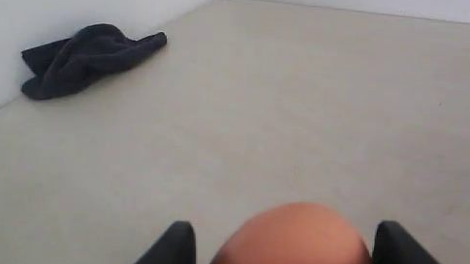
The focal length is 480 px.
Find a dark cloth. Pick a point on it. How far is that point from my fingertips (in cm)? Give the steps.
Where the fingertips would meet: pixel (287, 255), depth ≈ 12.0 cm
Dark cloth: pixel (88, 57), depth ≈ 67.4 cm
Ahead = object depth - fingertip depth = 67.4 - 12.0 = 55.4 cm
Right of the fingertips ≈ -28.1 cm
Down from the fingertips ≈ -13.2 cm
Straight-line distance = sqrt(ahead^2 + right^2 + down^2) = sqrt(55.4^2 + (-28.1)^2 + (-13.2)^2) = 63.5 cm
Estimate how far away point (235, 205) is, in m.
0.386
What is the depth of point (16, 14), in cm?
68.3
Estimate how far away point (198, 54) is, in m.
0.701
